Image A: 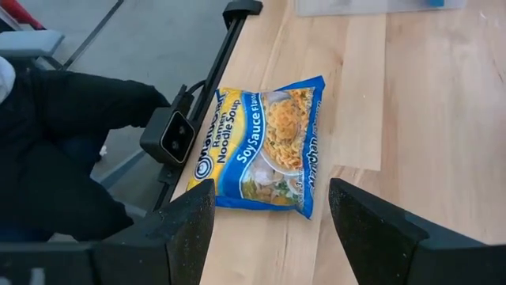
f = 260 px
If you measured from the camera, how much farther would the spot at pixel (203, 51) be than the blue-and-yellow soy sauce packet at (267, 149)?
1.424 metres behind.
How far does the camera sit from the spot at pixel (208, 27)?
That's 1.772 metres.
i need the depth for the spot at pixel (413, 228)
The depth is 0.064 metres.
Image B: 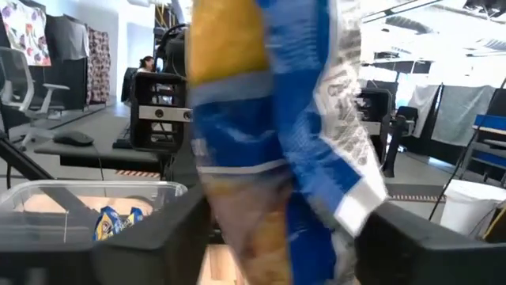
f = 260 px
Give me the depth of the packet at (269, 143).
It's roughly 0.069 metres from the lens.
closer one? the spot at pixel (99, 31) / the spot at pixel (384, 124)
The spot at pixel (384, 124) is closest.
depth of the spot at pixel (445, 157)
About 5.077 metres from the camera.
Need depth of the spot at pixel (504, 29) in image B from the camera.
It's about 4.599 metres away.
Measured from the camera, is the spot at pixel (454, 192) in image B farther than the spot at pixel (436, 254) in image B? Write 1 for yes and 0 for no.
1
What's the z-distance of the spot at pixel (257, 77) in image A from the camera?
That's 0.322 metres.
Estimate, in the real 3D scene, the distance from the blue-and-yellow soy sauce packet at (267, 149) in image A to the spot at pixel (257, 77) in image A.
About 0.131 metres.
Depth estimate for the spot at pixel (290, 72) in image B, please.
Maybe 0.063 metres.
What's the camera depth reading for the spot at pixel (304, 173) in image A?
About 0.217 metres from the camera.
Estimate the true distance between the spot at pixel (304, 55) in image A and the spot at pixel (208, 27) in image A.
~1.647 metres
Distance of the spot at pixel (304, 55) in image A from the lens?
Close to 0.325 metres.
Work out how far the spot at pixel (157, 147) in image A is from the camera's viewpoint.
Depth: 0.238 metres.
